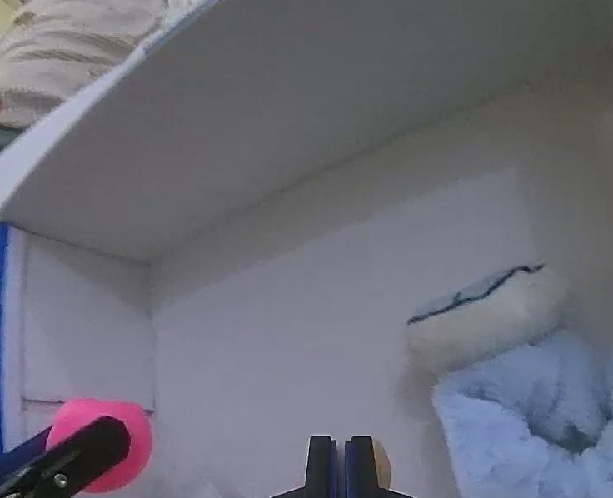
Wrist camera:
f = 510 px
The estimated depth of the point at column 580, row 422 from the camera is 14.4 cm.
The estimated depth of the point at column 540, row 277 from the camera is 16.2 cm.
The estimated depth of the point at column 10, row 488 from the camera is 12.9 cm.
The estimated depth of the point at column 465, row 220 from the camera is 22.0 cm.
The estimated depth of the point at column 162, row 154 from the camera is 24.9 cm.
The estimated depth of the point at column 381, row 422 from the camera is 21.6 cm.
Taking depth into account, the point at column 540, row 277 and the point at column 10, row 488 are 18.8 cm apart.
Measured in 3D, the distance from the point at column 162, row 154 to the point at column 580, row 422 is 22.0 cm.
